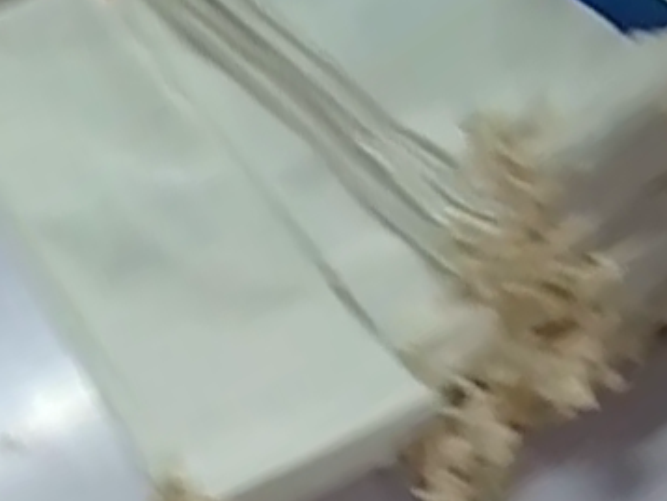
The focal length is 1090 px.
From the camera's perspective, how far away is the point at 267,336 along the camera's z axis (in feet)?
1.438

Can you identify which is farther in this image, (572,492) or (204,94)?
(204,94)

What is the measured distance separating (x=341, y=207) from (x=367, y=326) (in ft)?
0.187

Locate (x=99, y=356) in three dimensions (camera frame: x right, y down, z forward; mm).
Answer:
(-96, 44, 445)

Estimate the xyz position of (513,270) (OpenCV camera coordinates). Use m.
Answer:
(0.065, 0.008, 0.396)

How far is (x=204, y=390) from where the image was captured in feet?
1.414

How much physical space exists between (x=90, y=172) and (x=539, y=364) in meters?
0.222

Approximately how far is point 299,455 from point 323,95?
157 mm

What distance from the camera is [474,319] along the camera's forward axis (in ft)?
1.413

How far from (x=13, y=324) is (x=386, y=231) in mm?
163

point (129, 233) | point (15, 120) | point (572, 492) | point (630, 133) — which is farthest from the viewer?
point (15, 120)

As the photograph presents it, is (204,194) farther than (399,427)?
Yes

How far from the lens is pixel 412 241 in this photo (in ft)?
1.501

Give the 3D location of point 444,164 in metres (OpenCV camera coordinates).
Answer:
(0.044, -0.034, 0.435)

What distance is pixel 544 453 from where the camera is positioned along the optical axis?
435 millimetres

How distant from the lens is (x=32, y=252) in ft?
1.561

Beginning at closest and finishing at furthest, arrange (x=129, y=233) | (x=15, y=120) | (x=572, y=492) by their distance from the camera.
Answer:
(x=572, y=492)
(x=129, y=233)
(x=15, y=120)

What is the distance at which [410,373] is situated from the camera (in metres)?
0.428

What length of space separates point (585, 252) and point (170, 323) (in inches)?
6.66

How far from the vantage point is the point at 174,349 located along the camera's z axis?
1.446 feet

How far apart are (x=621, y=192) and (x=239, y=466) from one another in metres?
0.175

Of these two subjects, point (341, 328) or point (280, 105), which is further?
point (280, 105)

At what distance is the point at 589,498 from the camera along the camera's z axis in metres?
0.428
